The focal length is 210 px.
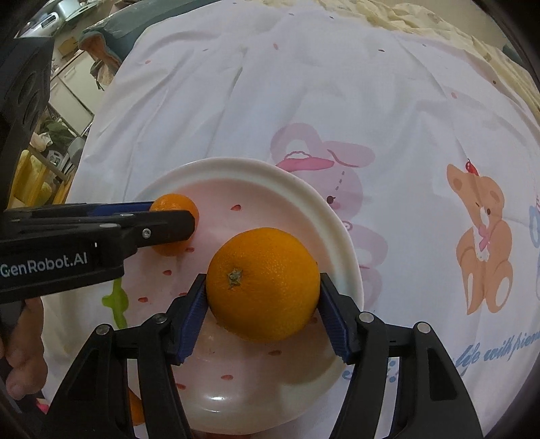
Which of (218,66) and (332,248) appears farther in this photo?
(218,66)

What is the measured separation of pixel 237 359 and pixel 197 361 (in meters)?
0.03

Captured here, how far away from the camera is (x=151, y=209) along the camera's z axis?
0.416 ft

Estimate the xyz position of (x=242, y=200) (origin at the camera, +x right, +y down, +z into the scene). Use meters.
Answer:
(-0.015, -0.018, 0.154)

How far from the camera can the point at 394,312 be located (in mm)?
104

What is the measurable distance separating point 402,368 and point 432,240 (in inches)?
3.88

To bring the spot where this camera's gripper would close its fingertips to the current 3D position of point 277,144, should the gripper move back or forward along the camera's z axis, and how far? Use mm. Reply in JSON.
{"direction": "forward", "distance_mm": 44}

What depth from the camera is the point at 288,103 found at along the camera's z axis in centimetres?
18.8

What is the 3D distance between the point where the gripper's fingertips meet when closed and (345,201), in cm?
8.0

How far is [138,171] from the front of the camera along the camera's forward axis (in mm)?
182

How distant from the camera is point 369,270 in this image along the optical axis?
0.392 ft

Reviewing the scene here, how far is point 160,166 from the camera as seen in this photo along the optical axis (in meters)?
0.18

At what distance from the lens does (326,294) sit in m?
0.09

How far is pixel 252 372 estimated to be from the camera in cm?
11.5

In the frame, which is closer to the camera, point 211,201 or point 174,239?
point 174,239

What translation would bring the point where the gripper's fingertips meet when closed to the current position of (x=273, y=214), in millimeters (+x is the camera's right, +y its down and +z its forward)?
(7, -43, 16)

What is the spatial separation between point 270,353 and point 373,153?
6.72 inches

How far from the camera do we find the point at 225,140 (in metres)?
0.17

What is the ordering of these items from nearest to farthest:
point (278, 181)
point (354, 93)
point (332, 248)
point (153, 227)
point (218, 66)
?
point (153, 227), point (332, 248), point (278, 181), point (354, 93), point (218, 66)

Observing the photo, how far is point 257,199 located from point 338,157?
0.244ft

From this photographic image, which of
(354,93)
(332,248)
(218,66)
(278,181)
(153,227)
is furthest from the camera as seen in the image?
(218,66)

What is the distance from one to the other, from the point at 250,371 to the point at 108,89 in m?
0.42

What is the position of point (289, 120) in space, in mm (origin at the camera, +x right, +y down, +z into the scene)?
(26, -100, 181)

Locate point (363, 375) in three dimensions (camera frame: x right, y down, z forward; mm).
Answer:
(30, 44, 43)

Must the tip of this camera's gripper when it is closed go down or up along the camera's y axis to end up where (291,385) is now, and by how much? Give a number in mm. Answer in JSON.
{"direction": "down", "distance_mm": 61}

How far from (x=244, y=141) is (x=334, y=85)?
0.13 meters

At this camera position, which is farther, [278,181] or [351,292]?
[278,181]
